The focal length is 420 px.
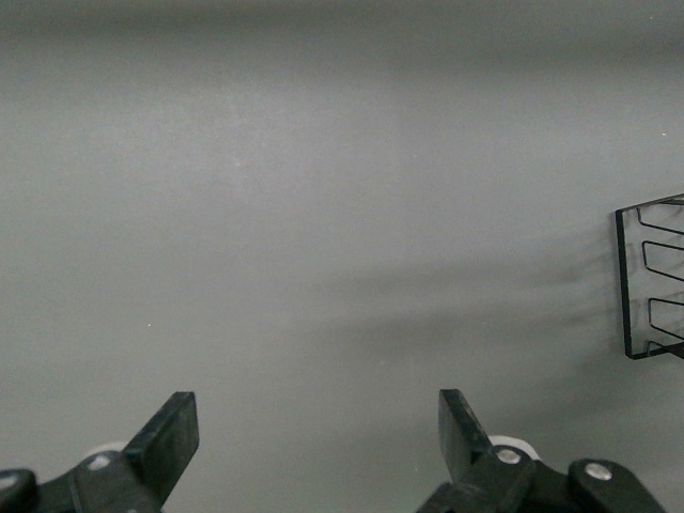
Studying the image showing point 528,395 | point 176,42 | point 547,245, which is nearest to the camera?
point 176,42

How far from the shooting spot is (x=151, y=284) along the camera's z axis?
1.832ft

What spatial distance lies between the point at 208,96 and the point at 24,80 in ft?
0.735

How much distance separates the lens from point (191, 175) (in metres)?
0.537

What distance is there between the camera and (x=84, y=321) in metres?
0.561

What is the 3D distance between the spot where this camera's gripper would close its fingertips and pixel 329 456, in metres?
0.507

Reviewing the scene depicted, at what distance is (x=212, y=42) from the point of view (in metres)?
0.511

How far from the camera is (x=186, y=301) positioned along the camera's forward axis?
56.5cm

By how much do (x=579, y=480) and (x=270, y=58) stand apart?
0.543m

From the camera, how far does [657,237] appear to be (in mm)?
588

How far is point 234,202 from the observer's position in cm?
54.6

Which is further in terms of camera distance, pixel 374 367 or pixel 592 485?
pixel 374 367

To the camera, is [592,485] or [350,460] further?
[350,460]

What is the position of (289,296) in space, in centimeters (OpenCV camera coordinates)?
(-7.7, 4.9, 57.2)

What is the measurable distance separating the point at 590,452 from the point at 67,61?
0.916 metres

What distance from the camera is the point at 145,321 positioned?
0.566 m

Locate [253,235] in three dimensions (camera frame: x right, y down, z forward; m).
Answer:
(-0.122, -0.034, 0.555)

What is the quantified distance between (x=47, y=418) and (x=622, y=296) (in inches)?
33.20

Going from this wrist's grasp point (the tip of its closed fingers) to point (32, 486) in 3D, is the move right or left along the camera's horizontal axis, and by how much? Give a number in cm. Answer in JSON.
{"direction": "left", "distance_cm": 6.6}

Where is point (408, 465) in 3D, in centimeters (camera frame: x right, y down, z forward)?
(9.6, 31.0, 62.6)

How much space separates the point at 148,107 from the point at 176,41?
8.9cm

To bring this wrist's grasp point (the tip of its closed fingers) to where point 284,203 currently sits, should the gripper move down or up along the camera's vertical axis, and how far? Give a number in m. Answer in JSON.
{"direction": "up", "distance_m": 0.139}

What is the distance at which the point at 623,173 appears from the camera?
1.867 feet

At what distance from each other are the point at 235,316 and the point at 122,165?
24.6 cm

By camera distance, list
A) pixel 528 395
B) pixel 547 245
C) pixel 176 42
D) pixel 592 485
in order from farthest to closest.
pixel 528 395 → pixel 547 245 → pixel 176 42 → pixel 592 485

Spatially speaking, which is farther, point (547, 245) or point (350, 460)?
point (350, 460)

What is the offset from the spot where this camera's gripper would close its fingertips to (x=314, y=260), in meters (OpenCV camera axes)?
(-0.031, -0.064, 0.401)
